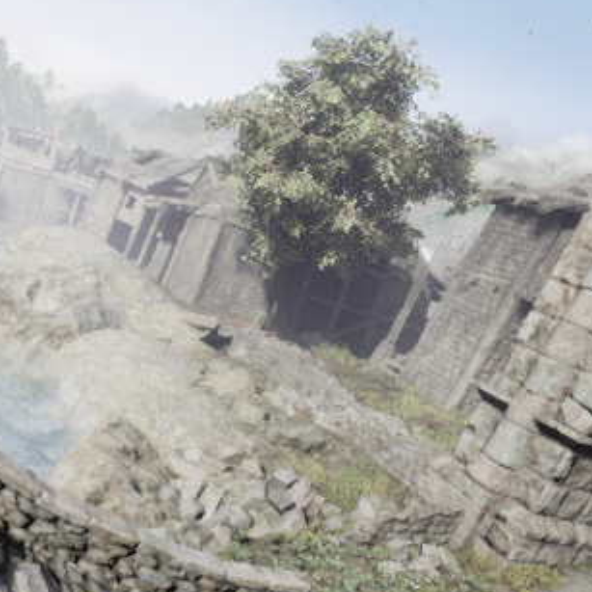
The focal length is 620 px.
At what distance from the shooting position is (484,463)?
38.3 ft

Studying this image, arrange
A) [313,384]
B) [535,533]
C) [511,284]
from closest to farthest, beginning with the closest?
1. [535,533]
2. [313,384]
3. [511,284]

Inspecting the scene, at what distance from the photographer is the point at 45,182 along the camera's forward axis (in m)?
57.8

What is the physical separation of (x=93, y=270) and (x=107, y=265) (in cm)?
710

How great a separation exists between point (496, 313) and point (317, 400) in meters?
7.65

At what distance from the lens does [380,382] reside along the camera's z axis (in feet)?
80.5

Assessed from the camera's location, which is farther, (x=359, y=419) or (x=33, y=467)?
(x=359, y=419)

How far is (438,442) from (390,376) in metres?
10.0

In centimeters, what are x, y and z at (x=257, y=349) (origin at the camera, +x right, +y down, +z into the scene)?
(-146, 195, 2170)

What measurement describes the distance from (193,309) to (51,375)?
48.9 feet

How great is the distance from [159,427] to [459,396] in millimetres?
12236

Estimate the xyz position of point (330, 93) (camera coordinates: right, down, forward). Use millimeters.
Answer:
(1132, -8203, 27257)

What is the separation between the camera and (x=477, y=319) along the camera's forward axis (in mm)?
22668

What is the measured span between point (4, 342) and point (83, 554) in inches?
504

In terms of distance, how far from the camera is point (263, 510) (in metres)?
11.3

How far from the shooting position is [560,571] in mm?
11472

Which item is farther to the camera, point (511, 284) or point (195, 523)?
point (511, 284)

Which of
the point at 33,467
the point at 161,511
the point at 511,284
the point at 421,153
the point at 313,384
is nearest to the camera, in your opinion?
the point at 161,511

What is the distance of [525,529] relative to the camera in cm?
1082

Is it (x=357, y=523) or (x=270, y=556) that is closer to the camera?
(x=270, y=556)

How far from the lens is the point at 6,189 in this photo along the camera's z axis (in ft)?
184

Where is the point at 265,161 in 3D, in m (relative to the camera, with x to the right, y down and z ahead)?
(-1.32, -4.84, 23.44)

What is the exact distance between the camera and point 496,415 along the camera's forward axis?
12228 mm
